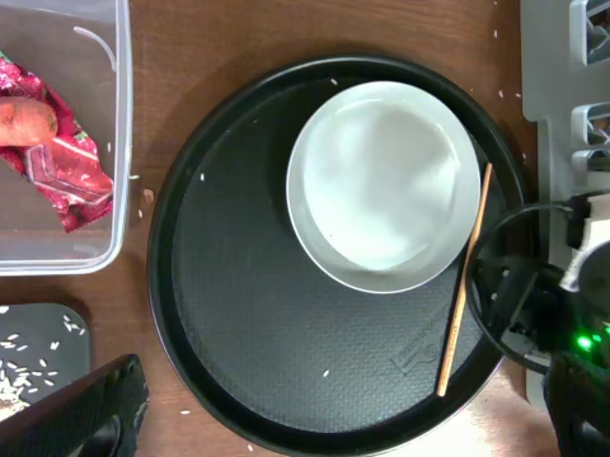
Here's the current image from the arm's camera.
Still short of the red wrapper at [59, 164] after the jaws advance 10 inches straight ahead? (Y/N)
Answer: N.
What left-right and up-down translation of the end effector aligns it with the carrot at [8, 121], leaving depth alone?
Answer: 8.7 inches to the left, then 0.7 inches up.
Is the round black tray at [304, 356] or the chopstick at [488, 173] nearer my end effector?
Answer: The round black tray.
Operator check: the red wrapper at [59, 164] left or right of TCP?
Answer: Left.
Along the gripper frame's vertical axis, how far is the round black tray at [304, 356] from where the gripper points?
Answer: 7.6 inches down.
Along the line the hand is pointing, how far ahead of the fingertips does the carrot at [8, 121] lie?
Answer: Approx. 7.7 inches.
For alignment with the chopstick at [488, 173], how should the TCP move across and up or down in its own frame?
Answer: 5.5 inches to the right, then 2.3 inches down.
